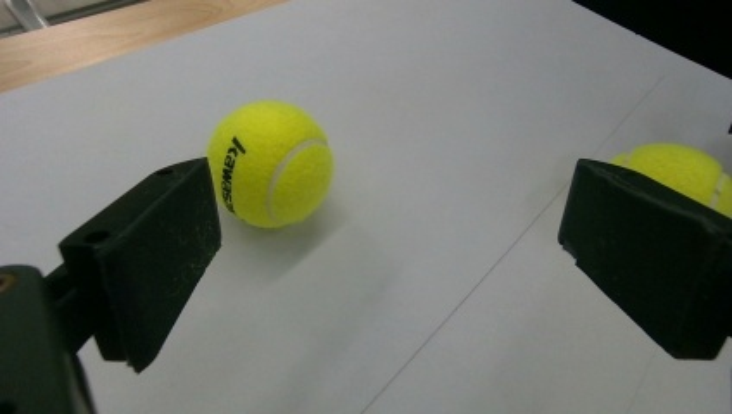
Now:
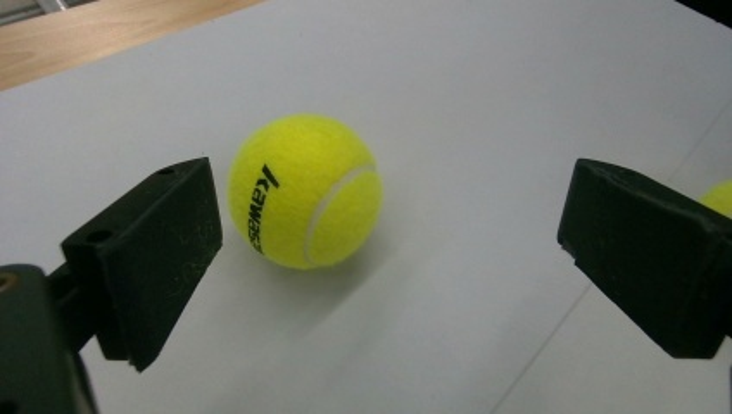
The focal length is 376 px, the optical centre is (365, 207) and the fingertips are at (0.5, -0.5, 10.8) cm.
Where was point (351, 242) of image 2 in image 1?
[306, 200]
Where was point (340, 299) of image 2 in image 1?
[302, 256]
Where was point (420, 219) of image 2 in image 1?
[372, 193]
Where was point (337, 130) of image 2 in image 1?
[293, 111]
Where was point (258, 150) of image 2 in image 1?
[229, 127]
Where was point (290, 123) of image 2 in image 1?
[255, 105]
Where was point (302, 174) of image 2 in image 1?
[264, 143]
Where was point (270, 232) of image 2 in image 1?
[239, 190]
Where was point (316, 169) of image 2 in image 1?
[275, 139]
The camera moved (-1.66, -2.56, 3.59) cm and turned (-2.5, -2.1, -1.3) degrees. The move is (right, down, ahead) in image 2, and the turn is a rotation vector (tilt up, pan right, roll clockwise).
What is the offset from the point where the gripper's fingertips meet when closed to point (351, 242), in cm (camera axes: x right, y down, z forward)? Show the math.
In image 1: (306, 200)
Lens distortion: small
Without the rotation = (306, 200) rotated by (2.5, 2.1, 1.3) degrees = (320, 182)
Disparity in y = 182 - 242 = -60 px
Pixels from centre = 182 - 207 = -25 px
Depth = (focal length × move down - pixels from centre × move ahead) / disparity = (376 × (-2.56) - (-25) × 3.59) / (-60) = (-962.56 - (-89.75)) / (-60) = -872.81 / (-60) = 14.5 cm
Right of the camera = (x - centre x) × depth / focal length = (351 - 365) × 14.5 / 376 = -0.5 cm
Down from the camera = (y - centre y) × depth / focal length = (242 - 207) × 14.5 / 376 = 1.3 cm
From the fingertips = (right, down, depth) - fingertips = (-0.5, 1.3, 14.5) - (0.5, -0.5, 10.8) = (-1.0, 1.8, 3.7) cm
Would the fingertips close on that exact spot? no
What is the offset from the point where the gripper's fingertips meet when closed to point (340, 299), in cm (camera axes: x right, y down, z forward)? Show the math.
In image 1: (302, 256)
Lens distortion: small
Without the rotation = (302, 256) rotated by (2.5, 2.1, 1.3) degrees = (315, 238)
Disparity in y = 238 - 299 = -61 px
Pixels from centre = 238 - 207 = 31 px
Depth = (focal length × move down - pixels from centre × move ahead) / disparity = (376 × (-2.56) - 31 × 3.59) / (-61) = (-962.56 - 111.29) / (-61) = -1073.85 / (-61) = 17.6 cm
Right of the camera = (x - centre x) × depth / focal length = (340 - 365) × 17.6 / 376 = -1.2 cm
Down from the camera = (y - centre y) × depth / focal length = (299 - 207) × 17.6 / 376 = 4.3 cm
From the fingertips = (right, down, depth) - fingertips = (-1.2, 4.3, 17.6) - (0.5, -0.5, 10.8) = (-1.7, 4.8, 6.8) cm
Would the fingertips close on that exact spot? no
